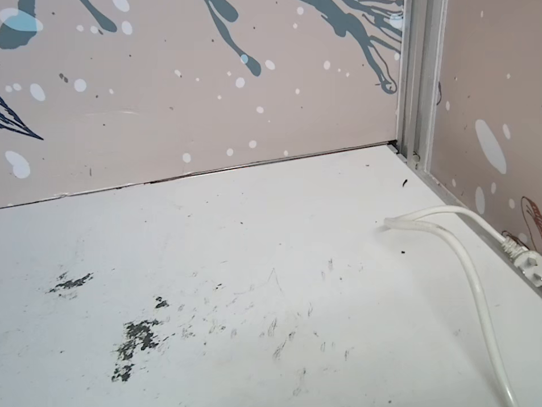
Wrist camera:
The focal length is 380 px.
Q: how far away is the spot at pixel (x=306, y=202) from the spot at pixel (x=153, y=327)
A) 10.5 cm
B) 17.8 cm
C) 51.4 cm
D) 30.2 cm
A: B
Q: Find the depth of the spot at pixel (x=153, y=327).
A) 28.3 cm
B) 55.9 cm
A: A
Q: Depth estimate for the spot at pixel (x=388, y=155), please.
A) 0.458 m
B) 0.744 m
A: A
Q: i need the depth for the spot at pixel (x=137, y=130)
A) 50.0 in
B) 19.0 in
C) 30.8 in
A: B
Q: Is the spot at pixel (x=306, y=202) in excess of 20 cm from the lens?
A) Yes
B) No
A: A
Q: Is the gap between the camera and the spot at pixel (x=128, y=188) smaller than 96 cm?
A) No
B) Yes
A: B
